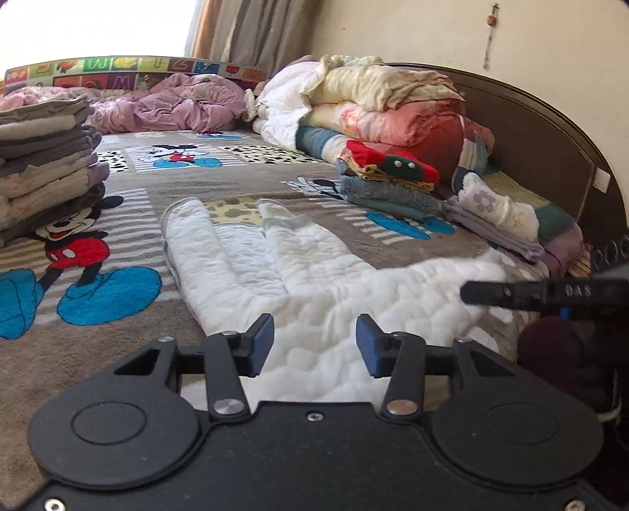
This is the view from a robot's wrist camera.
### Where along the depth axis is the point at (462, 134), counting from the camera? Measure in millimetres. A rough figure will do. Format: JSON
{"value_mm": 797}

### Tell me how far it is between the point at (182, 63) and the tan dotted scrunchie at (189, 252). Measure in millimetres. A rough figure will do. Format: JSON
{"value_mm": null}

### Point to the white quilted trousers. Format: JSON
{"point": [275, 267]}

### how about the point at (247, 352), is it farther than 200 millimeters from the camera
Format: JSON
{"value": false}

